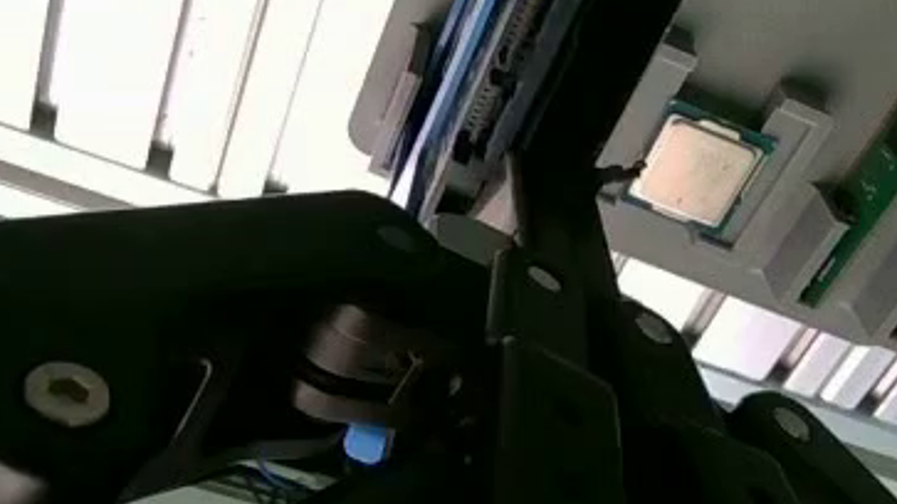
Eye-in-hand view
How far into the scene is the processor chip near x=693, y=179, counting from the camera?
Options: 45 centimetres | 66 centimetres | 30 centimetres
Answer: 30 centimetres
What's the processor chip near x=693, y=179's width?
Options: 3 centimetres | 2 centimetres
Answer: 3 centimetres
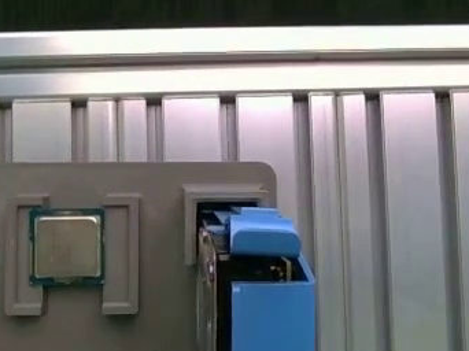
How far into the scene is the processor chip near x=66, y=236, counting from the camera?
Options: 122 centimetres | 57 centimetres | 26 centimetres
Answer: 26 centimetres
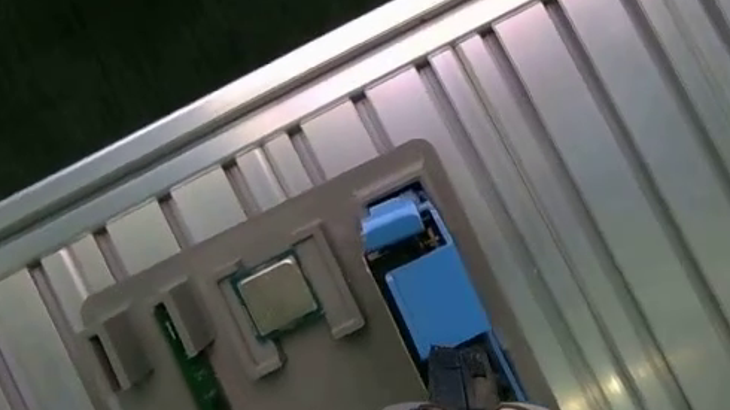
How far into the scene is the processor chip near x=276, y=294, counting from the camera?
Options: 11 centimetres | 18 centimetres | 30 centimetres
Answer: 30 centimetres
